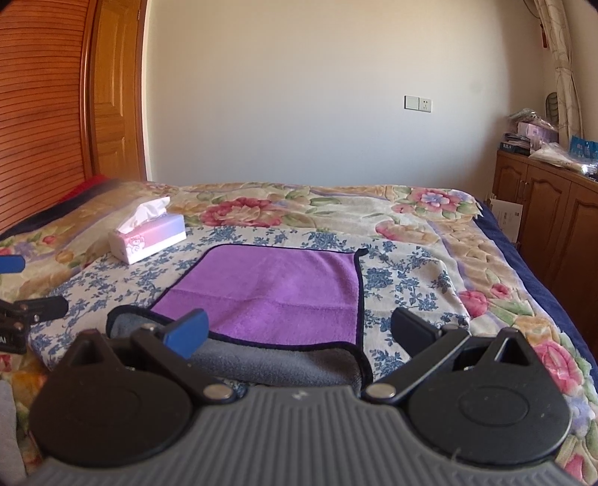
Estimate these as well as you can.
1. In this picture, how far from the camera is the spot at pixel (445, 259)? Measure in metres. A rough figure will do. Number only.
0.5
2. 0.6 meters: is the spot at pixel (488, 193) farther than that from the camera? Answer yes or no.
yes
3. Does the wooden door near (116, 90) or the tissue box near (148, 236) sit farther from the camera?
wooden door
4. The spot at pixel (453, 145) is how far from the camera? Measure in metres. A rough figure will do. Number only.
1.3
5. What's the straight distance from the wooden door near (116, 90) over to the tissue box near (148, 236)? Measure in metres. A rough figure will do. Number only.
1.5
